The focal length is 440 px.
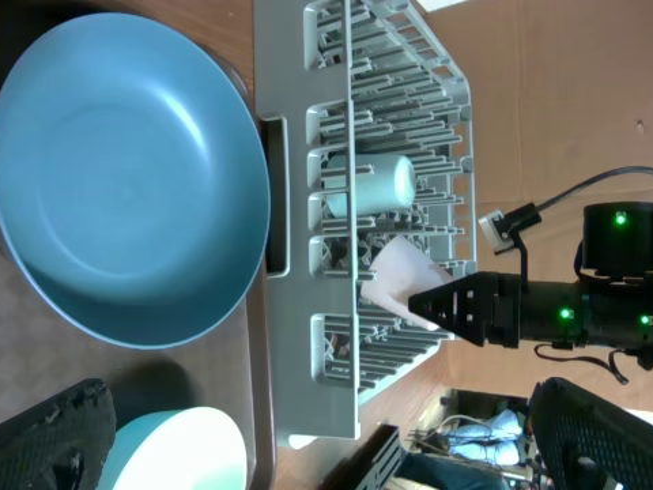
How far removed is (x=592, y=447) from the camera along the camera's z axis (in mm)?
74

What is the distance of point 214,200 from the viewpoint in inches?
14.14

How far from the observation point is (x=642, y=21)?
2.494 feet

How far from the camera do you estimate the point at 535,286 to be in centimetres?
39.4

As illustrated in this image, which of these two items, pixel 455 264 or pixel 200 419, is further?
pixel 455 264

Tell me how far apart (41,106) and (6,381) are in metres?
0.15

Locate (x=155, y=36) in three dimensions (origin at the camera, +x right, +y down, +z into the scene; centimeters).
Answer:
(-10.8, -13.2, 27.6)

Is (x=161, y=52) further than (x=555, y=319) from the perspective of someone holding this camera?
No

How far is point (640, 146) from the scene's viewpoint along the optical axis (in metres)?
0.77

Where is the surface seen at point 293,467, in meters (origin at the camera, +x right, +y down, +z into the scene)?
(-0.036, 0.236, 0.466)

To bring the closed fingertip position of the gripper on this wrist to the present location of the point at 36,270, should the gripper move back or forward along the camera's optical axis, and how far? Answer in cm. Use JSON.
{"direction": "forward", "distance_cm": 14.3}

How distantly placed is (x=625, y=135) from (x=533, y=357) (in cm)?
44.8

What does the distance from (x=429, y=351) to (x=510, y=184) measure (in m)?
0.41

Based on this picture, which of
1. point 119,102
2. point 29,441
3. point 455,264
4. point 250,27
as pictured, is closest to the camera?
point 29,441

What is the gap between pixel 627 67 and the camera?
77.3 centimetres

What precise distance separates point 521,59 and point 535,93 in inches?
2.86

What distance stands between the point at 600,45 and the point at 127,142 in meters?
0.84

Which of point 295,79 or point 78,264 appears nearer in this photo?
point 78,264

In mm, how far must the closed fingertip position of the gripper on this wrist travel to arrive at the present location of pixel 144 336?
205

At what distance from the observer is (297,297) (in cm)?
41.5

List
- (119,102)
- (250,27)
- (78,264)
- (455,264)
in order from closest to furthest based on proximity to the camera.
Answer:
(78,264) → (119,102) → (250,27) → (455,264)

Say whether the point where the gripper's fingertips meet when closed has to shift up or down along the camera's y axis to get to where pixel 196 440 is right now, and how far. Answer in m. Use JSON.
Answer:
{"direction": "down", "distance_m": 0.101}

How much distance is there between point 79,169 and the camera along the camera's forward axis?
273mm

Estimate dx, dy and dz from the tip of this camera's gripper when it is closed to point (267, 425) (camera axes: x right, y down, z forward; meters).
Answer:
(-0.054, 0.139, 0.326)

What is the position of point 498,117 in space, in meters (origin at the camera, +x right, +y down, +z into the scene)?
(0.342, -0.253, 0.882)

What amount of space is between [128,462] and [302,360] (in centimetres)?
18.8

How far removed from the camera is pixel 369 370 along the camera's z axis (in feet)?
1.76
